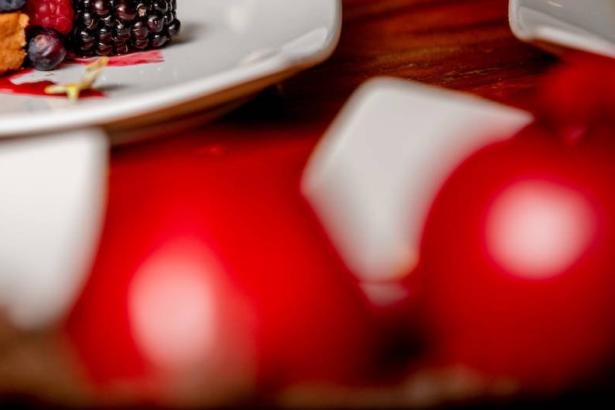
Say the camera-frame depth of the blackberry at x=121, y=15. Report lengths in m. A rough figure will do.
Roughly 0.45 meters.
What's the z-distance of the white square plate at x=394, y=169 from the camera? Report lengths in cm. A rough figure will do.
The white square plate at x=394, y=169 sits about 33 centimeters away.
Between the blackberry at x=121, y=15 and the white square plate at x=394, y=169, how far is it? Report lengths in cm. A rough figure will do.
Roughly 14 centimeters in a straight line.
